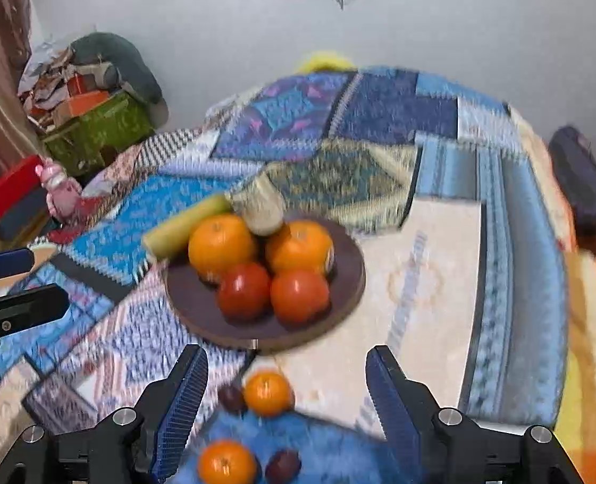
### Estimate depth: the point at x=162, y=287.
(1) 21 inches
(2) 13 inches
2

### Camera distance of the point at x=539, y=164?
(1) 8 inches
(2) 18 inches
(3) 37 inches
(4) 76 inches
2

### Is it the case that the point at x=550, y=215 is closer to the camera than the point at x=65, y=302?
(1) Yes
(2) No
2

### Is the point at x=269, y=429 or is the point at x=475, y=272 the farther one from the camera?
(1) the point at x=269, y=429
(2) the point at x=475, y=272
2

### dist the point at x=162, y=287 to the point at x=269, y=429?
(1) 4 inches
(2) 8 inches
2

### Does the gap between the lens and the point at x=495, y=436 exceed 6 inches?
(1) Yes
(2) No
2

